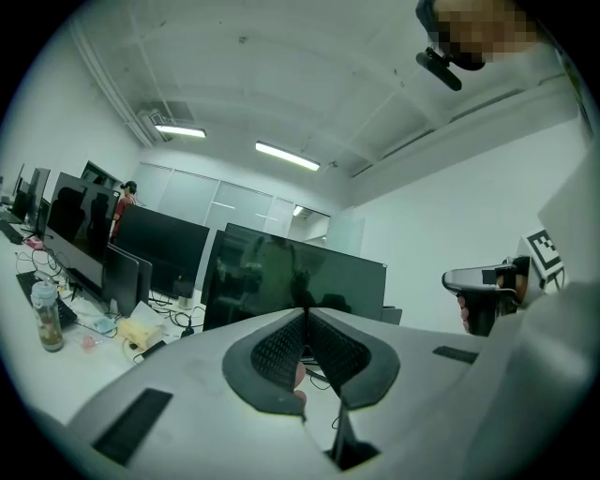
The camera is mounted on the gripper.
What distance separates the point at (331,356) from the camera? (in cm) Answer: 7.7 cm
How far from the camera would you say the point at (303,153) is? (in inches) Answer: 116.5 in
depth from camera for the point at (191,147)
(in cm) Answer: 236.9 cm
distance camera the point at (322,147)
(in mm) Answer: 2765 mm
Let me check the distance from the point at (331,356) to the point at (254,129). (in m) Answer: 3.594 m
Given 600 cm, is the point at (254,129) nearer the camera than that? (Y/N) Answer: Y
